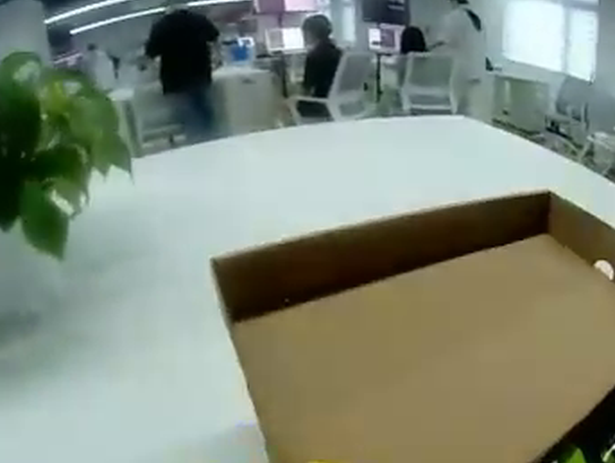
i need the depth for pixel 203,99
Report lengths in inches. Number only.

101

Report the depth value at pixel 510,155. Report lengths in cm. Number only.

80

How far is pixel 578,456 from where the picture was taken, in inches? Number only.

6

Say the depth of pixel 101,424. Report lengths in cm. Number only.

24

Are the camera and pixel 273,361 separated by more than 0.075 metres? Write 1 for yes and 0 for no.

1

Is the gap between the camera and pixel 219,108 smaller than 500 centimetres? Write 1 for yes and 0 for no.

1

